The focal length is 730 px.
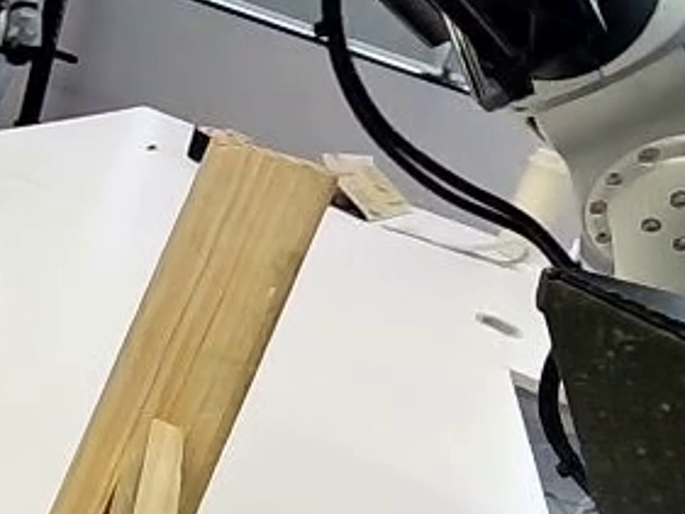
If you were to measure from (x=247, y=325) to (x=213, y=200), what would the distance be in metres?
0.024

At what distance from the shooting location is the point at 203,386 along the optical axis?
13.2cm

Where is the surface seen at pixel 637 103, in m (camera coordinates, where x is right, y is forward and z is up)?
(0.087, 0.228, 0.046)

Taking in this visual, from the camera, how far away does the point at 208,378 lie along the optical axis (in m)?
0.132

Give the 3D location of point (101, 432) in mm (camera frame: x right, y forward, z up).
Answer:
(-44, 133, -32)

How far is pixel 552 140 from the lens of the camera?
240 mm

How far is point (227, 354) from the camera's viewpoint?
0.435 feet

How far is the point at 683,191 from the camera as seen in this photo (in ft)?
0.764

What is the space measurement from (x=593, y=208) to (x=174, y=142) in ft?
3.402

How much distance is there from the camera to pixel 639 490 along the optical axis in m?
0.079

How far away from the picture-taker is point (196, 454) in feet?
0.432

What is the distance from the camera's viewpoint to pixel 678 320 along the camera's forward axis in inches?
2.97

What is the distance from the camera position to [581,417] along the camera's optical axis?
9.2cm

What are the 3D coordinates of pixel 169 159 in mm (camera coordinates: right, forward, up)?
(-260, 1079, 146)
